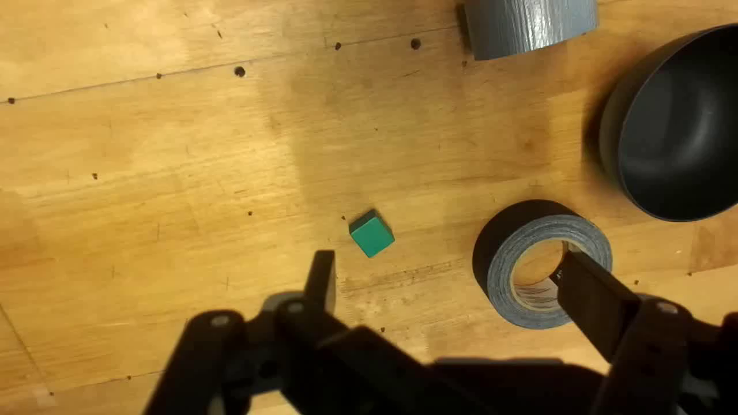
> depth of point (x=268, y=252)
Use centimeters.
43.6 cm.
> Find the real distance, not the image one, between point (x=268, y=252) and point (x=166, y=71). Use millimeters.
193 mm.
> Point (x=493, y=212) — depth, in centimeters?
44.5 cm.
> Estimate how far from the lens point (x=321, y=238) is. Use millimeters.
436 mm.
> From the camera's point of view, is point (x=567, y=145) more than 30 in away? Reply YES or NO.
NO.
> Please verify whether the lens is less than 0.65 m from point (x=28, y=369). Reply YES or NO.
YES.
